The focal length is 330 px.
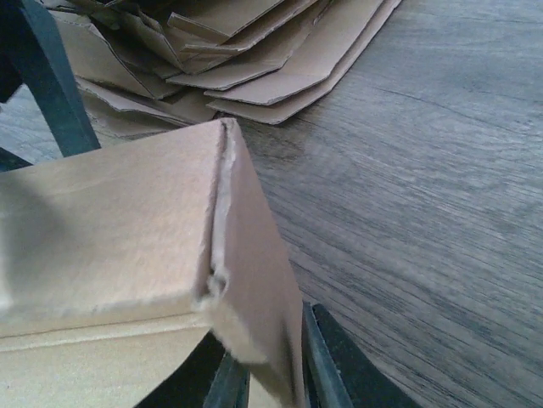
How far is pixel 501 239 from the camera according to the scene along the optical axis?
0.140 meters

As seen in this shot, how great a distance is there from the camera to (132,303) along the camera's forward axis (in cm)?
6.2

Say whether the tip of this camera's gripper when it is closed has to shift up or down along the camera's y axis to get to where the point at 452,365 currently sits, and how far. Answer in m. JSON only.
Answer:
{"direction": "down", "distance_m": 0.024}

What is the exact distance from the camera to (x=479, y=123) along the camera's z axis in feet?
0.579

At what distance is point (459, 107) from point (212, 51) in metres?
0.158

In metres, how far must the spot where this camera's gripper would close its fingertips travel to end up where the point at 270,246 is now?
0.024

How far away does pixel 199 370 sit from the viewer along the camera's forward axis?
5.8 cm

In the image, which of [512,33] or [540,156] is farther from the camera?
[512,33]

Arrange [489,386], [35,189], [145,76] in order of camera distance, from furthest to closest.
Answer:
[145,76]
[489,386]
[35,189]

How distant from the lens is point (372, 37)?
242 millimetres

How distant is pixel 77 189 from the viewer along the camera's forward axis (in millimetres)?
83

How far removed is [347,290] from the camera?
144 millimetres

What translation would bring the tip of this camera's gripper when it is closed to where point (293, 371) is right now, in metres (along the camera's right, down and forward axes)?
(0.006, 0.015, 0.003)

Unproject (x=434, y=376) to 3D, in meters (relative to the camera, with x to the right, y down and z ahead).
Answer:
(0.060, 0.062, 0.118)

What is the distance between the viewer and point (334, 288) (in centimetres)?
14.6

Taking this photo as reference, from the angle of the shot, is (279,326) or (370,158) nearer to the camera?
(279,326)

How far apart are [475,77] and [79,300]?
228mm

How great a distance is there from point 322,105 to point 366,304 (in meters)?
0.130

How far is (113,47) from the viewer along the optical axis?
9.83 inches

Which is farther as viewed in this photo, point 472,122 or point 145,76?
point 145,76

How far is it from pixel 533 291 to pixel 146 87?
254 mm

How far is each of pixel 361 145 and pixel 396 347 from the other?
0.352 feet

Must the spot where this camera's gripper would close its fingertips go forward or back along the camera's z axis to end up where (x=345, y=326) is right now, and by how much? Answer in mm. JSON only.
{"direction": "forward", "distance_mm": 40}

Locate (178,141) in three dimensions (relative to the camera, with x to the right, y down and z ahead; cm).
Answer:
(-2.3, -1.6, 8.4)

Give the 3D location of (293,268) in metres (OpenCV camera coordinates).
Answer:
(0.011, 0.030, 0.155)

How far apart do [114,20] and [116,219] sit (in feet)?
0.786

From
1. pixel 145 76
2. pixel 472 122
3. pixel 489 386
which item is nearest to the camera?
pixel 489 386
